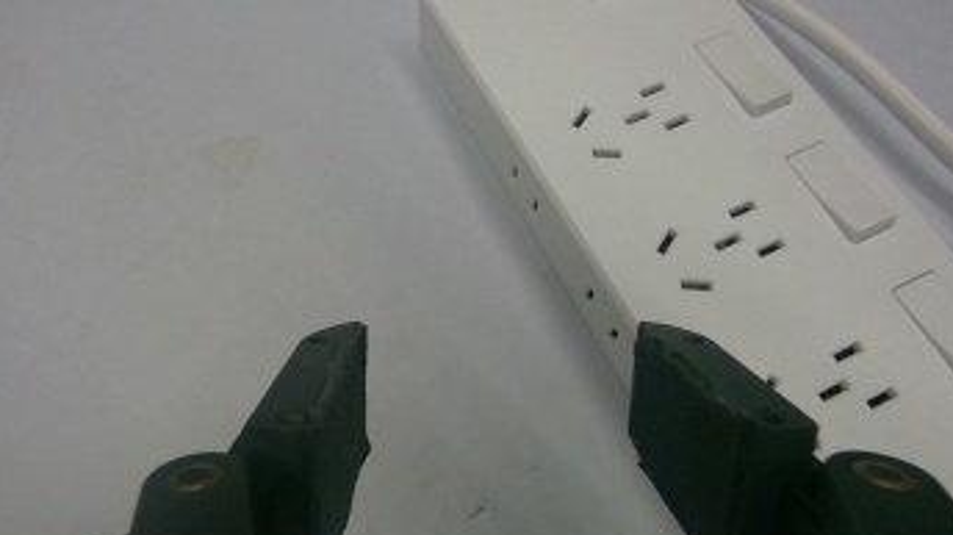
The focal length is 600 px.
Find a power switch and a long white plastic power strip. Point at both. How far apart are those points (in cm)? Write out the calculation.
Power switch: pixel (763, 92), depth ≈ 16.8 cm
Long white plastic power strip: pixel (724, 225), depth ≈ 15.7 cm
Difference across the image ≈ 4.3 cm
Depth difference = 16.8 - 15.7 = 1.1 cm
Straight-line distance = √(difference across the image² + depth difference²) = √(4.3² + 1.1²) = 4.4 cm
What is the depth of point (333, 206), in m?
0.19
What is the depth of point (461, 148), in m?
0.20
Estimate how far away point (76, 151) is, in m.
0.20
